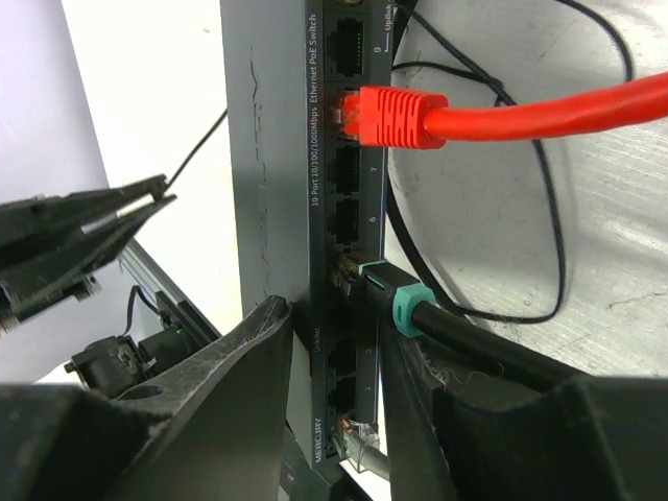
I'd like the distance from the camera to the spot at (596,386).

0.033 metres

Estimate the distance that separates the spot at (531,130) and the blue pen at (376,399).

Blue pen not visible

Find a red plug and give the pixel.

(390,114)

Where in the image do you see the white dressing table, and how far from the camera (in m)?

Not found

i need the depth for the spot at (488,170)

0.197 metres

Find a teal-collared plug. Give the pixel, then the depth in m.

(396,305), 0.106 metres

